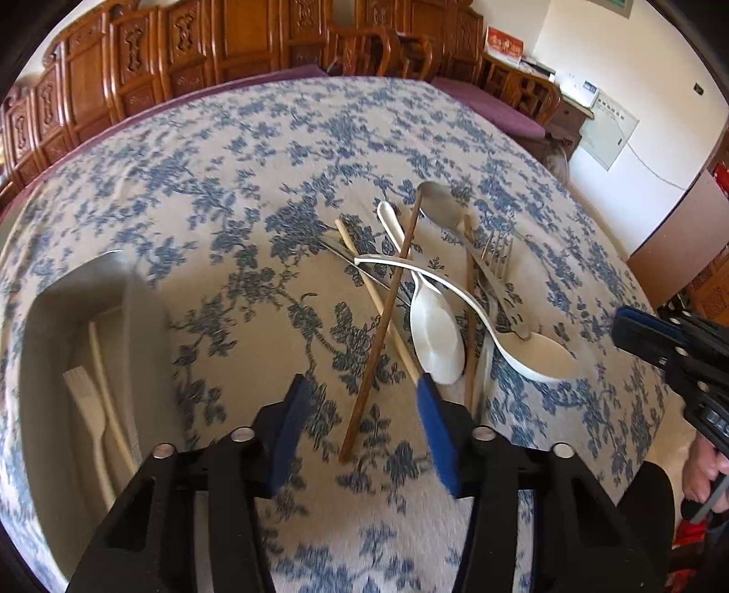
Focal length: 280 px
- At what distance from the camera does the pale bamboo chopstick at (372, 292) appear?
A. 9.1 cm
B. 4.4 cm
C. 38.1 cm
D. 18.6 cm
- D
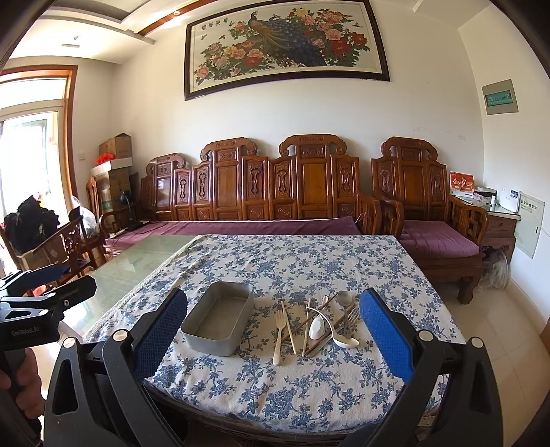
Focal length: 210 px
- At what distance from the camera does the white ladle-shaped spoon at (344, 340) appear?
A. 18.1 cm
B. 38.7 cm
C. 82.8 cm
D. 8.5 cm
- B
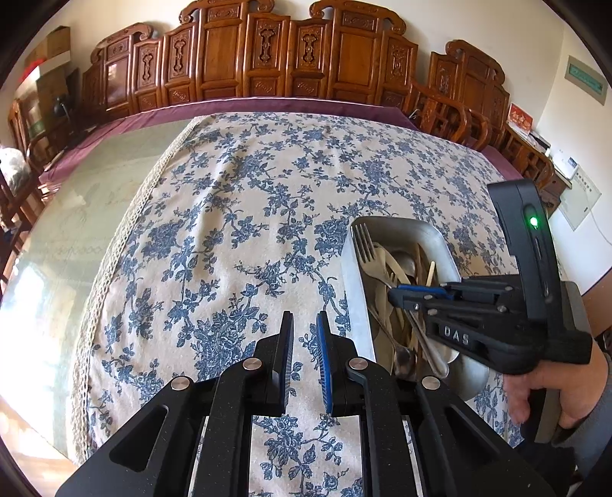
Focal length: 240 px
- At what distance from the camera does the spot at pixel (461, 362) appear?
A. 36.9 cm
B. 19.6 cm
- B
